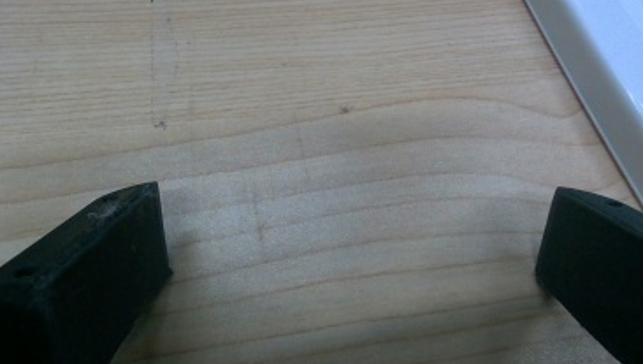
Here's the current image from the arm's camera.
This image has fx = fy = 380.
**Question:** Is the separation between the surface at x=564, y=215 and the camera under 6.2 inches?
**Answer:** yes

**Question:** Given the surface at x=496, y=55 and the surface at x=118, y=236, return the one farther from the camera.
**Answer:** the surface at x=496, y=55

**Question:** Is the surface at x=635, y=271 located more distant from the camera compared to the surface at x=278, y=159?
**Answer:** no

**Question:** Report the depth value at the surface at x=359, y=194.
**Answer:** 4.1 inches

